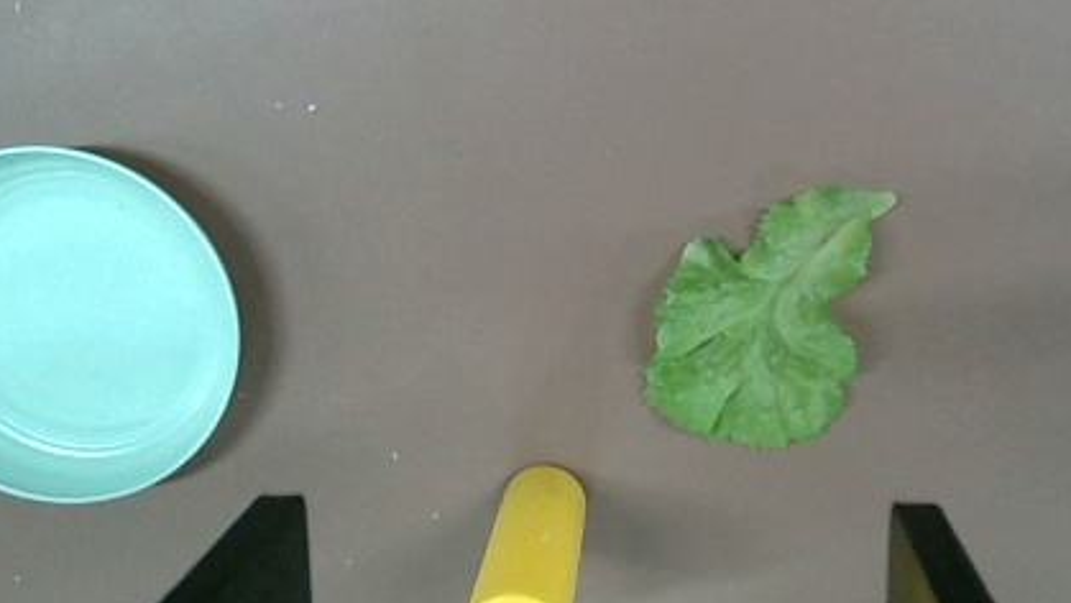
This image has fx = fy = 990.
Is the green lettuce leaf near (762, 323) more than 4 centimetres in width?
Yes
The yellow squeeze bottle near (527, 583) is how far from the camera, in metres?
It's roughly 0.444 metres from the lens.
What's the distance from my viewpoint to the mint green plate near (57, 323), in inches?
Estimated at 21.5 inches.
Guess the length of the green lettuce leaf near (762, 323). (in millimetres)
Best guess, 140 millimetres.
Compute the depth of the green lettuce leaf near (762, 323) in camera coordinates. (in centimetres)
53.9 centimetres, roughly.
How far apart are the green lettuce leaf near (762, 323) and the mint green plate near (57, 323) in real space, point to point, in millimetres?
My estimate is 392 millimetres.
